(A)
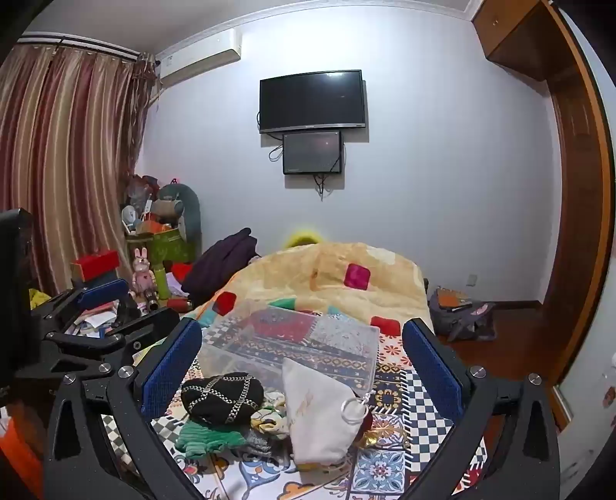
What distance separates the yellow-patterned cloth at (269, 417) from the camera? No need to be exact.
approx. 9 in
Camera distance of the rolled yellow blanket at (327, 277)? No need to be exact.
approx. 32 in
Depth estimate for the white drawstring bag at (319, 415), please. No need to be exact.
approx. 8 in
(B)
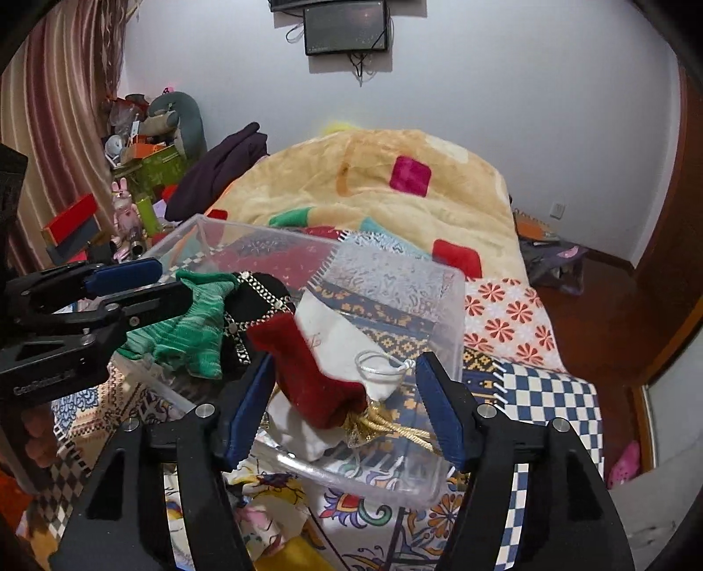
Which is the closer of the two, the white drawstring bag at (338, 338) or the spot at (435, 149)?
the white drawstring bag at (338, 338)
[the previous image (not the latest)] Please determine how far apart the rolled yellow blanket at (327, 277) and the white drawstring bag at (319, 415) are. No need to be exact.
approx. 25 in
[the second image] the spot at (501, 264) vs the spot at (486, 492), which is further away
the spot at (501, 264)
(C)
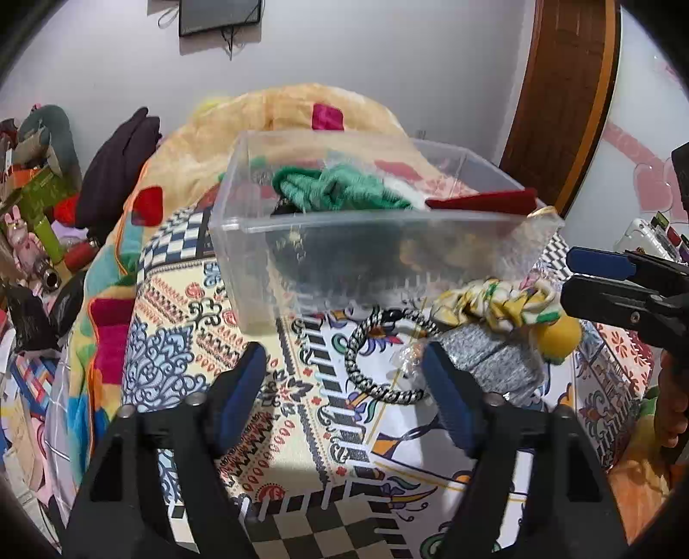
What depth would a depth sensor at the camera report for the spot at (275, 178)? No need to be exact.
approx. 7 in
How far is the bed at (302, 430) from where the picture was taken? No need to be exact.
approx. 5 in
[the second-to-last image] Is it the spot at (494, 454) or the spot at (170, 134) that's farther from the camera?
the spot at (170, 134)
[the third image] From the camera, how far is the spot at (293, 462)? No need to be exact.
approx. 4 in
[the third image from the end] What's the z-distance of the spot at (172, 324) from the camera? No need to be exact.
approx. 5 in
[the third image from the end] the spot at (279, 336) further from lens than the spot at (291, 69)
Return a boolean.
false
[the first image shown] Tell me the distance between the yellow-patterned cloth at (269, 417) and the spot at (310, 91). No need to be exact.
approx. 67 in
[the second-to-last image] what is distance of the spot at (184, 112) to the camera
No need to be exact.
approx. 46 in
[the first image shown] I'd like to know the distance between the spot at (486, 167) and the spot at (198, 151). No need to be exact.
approx. 88 in
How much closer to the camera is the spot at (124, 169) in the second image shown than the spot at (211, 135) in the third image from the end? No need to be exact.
23 in
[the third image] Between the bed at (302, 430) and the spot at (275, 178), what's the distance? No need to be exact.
approx. 7 in
